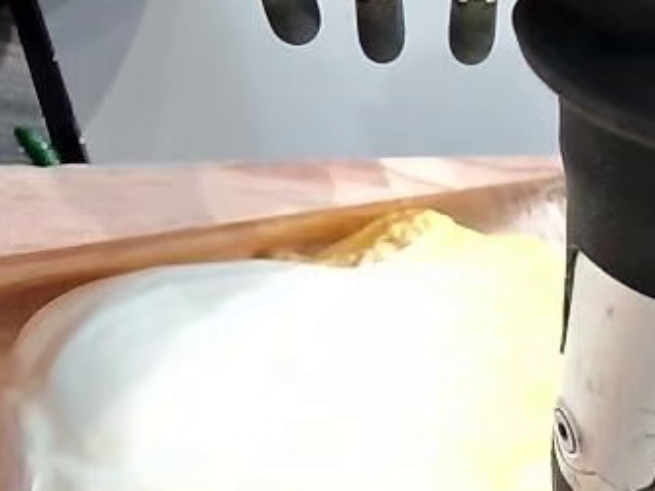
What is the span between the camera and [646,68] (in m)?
0.052

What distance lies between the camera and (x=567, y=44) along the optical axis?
0.190 feet

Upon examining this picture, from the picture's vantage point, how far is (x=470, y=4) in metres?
0.166

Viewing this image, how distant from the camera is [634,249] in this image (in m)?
0.068

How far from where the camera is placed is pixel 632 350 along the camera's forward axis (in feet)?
0.254

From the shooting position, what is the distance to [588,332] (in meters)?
0.082

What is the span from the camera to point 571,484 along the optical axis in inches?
4.05
